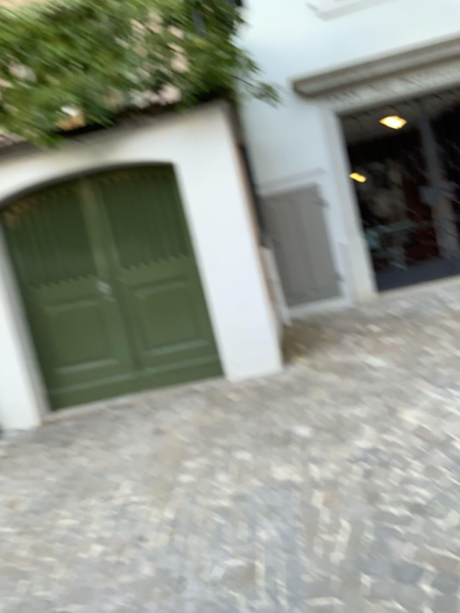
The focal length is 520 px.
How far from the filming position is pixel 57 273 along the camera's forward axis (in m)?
4.36

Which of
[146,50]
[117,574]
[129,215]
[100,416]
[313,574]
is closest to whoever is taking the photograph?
[313,574]

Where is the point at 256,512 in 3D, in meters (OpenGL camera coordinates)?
(0.12, -0.93, -2.27)

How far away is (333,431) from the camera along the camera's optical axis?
9.09 ft

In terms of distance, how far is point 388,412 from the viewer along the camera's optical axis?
9.22ft

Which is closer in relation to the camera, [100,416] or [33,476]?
[33,476]

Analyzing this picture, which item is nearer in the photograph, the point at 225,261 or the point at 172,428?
the point at 172,428

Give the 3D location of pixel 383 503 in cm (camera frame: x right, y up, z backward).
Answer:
(63, -83, -212)

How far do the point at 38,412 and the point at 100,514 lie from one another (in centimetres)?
199

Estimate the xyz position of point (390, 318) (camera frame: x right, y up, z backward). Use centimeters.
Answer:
(136, -16, -436)

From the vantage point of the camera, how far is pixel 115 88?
150 inches

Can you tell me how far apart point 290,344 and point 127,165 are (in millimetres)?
1987

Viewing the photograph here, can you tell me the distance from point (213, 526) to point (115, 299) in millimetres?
2482

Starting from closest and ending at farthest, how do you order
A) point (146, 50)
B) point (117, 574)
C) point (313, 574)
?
point (313, 574) < point (117, 574) < point (146, 50)

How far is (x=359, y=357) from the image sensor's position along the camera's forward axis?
12.1 ft

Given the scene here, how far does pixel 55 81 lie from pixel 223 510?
3117 mm

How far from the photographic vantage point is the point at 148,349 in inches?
172

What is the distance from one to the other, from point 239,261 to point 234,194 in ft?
1.69

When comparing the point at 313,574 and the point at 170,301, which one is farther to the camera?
the point at 170,301

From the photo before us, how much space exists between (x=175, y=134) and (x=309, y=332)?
6.67 ft

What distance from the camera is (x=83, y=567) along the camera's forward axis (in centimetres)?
221

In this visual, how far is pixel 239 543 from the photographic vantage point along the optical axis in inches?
82.8

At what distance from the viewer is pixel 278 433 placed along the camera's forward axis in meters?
2.91
